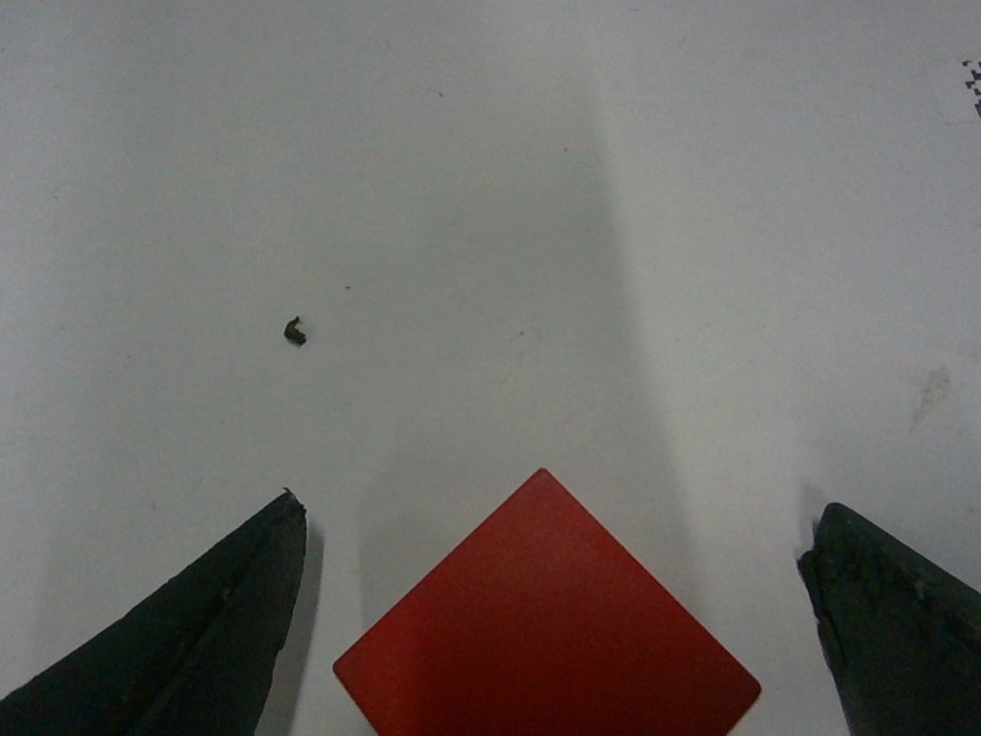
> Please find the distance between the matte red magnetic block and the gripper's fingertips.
The distance separating the matte red magnetic block from the fingertips is 0.023m.
